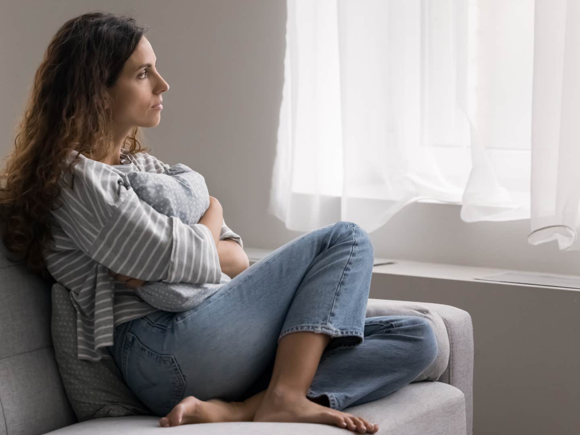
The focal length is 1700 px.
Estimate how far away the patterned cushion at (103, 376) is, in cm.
313.0
